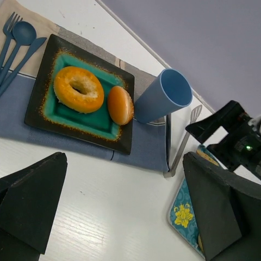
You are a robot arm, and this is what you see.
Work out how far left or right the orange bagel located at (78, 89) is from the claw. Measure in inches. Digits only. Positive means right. -3.8
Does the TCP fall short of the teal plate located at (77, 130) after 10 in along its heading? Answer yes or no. no
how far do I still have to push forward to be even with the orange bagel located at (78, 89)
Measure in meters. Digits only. 0.237
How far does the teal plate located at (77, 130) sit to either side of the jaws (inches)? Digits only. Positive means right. -3.7
